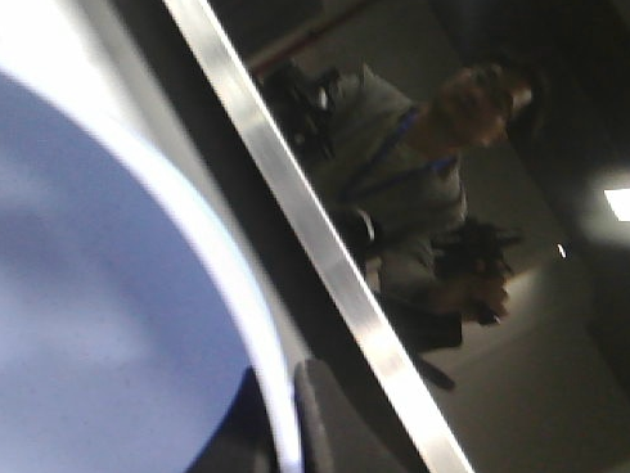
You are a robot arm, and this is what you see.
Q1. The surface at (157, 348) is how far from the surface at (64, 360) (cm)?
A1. It comes to 2.4 centimeters.

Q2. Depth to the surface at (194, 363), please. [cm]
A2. I'd estimate 13.4 centimeters.

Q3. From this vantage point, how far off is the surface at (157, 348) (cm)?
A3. It's 14.0 centimeters away.

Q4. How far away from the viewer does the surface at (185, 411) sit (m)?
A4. About 0.137 meters from the camera.

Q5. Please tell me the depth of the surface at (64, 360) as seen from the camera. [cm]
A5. It's 14.6 centimeters away.

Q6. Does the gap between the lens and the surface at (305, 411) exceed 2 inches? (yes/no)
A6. Yes

